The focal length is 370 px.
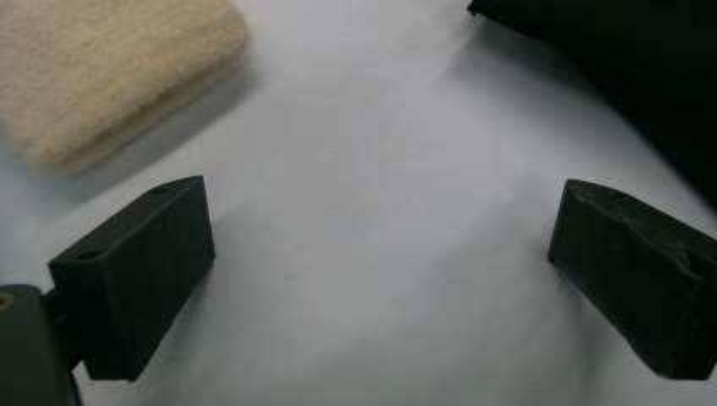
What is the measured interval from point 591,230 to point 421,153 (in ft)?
0.17

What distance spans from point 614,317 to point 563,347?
2.6 cm

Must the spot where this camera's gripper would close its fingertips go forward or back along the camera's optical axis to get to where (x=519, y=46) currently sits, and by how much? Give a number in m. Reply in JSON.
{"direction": "forward", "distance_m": 0.021}

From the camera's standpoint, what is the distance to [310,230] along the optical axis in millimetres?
101

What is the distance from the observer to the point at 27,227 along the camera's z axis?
10.0 centimetres

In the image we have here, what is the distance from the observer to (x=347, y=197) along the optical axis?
106 millimetres

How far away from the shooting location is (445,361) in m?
0.09

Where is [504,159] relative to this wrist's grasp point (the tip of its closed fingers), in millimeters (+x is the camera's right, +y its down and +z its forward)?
(35, -15, 1)

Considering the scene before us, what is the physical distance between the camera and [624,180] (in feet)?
0.36

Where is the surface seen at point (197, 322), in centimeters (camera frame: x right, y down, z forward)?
(-4.0, 3.0, 9.1)

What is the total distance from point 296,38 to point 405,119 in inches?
2.00

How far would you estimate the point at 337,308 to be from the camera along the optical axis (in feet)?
0.30

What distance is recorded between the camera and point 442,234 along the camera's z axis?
10.2 cm

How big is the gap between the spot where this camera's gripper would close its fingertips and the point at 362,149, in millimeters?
20

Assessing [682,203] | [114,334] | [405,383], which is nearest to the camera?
[114,334]

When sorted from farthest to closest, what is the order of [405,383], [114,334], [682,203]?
[682,203] > [405,383] > [114,334]

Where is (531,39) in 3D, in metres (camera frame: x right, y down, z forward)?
(0.064, -0.060, 0.134)

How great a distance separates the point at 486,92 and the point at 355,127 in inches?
1.82

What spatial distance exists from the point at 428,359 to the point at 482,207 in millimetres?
44

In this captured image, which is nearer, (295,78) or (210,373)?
(210,373)

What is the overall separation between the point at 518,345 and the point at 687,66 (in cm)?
9.4

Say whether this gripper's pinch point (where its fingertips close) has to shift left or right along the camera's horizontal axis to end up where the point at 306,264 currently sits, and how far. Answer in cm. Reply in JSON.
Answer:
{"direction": "left", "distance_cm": 2.4}

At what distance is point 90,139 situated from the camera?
9.6 cm

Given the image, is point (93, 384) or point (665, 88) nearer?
point (93, 384)

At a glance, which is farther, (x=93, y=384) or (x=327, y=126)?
(x=327, y=126)

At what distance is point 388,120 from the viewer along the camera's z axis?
0.12 metres

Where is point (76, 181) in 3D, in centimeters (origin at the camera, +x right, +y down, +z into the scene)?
(-8.2, -0.6, 10.6)
